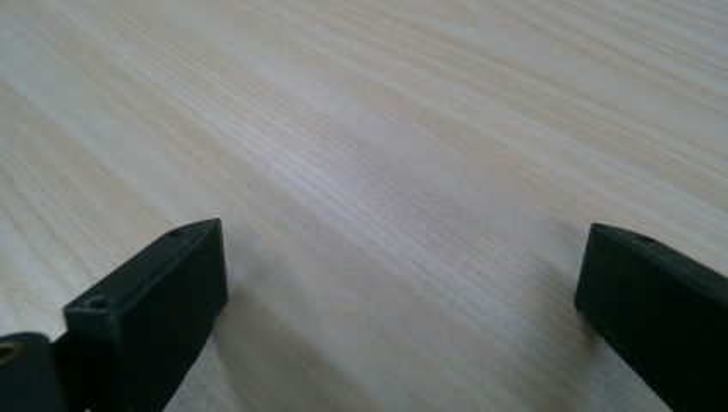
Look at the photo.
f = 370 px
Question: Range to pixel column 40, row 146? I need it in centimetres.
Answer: The camera sees pixel column 40, row 146 at a depth of 12.1 centimetres.

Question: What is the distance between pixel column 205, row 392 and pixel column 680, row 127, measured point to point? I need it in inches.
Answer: The direct distance between pixel column 205, row 392 and pixel column 680, row 127 works out to 6.5 inches.

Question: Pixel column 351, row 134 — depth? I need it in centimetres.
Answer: Relative to the camera, pixel column 351, row 134 sits at a depth of 12.3 centimetres.

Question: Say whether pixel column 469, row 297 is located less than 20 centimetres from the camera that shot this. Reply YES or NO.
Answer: YES

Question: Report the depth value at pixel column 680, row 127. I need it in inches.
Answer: From the viewpoint of this photo, pixel column 680, row 127 is 4.9 inches away.

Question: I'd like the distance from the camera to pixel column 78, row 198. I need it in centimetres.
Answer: Pixel column 78, row 198 sits 11.2 centimetres from the camera.

